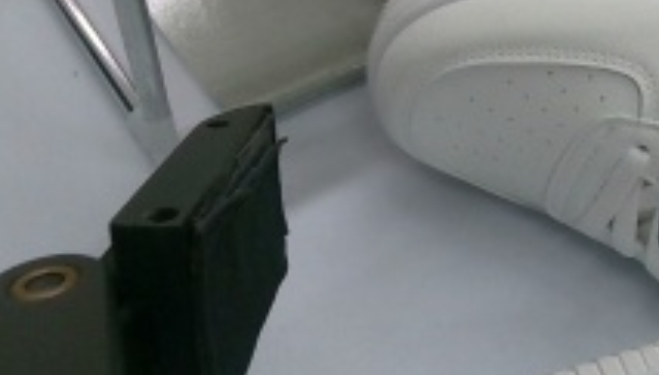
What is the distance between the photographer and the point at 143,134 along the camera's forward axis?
0.900 ft

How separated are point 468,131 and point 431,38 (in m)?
0.035

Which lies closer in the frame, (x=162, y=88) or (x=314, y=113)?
(x=162, y=88)

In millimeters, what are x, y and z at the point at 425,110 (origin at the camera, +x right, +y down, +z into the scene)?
(34, -27, 231)

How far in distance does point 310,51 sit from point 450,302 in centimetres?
13.9

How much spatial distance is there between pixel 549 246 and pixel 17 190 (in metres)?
0.204

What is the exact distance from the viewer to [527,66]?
205 mm

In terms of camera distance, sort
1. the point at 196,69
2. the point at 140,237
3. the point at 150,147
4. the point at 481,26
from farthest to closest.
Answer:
the point at 196,69
the point at 150,147
the point at 481,26
the point at 140,237

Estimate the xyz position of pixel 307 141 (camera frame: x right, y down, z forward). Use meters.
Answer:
(-0.008, -0.020, 0.288)

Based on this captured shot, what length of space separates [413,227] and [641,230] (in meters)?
0.087

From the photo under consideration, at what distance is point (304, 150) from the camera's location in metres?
0.285

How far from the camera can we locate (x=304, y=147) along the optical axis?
0.939 ft

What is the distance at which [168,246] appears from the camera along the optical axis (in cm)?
7.8

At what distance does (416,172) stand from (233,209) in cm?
19.8

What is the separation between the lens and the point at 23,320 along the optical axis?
73mm

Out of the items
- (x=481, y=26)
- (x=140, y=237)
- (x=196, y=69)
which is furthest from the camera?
(x=196, y=69)

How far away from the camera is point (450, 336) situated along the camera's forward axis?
0.237 meters

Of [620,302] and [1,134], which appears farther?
[1,134]

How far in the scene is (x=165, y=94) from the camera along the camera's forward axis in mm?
255

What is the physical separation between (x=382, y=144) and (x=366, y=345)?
9.1 cm

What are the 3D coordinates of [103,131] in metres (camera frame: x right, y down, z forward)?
(-0.090, -0.023, 0.289)

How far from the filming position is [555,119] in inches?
8.25

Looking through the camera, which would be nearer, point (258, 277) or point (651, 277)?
point (258, 277)
